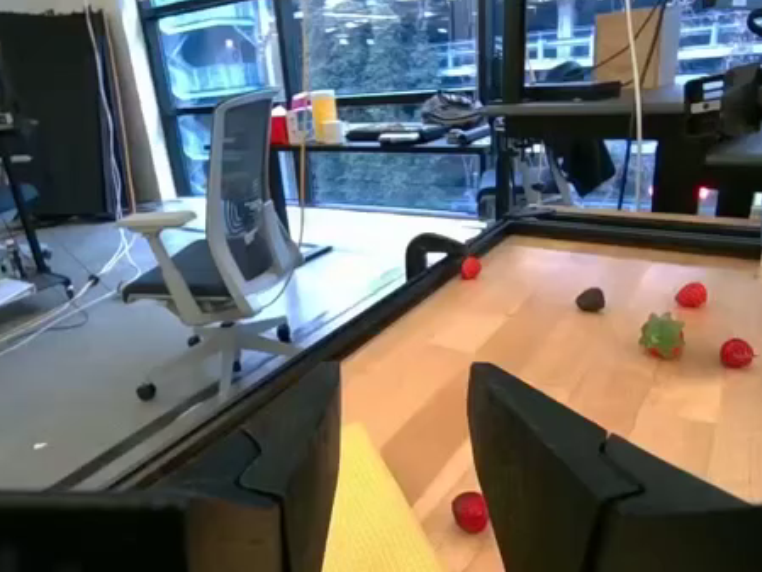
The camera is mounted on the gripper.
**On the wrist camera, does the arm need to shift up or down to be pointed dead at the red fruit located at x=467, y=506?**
Direction: down.

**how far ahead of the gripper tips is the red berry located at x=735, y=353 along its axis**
30.0 centimetres or so.

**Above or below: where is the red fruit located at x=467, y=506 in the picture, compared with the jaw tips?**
In the picture, the red fruit located at x=467, y=506 is below the jaw tips.

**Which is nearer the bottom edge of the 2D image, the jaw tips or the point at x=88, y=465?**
The point at x=88, y=465 is closer to the bottom edge than the jaw tips.

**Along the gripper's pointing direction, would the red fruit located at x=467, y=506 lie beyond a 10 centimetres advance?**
Yes

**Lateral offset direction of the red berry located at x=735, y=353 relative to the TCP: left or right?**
Right for the red berry located at x=735, y=353.

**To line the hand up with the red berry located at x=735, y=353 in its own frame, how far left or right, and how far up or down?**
It's 29.4 centimetres right and 14.2 centimetres down in the gripper's frame.

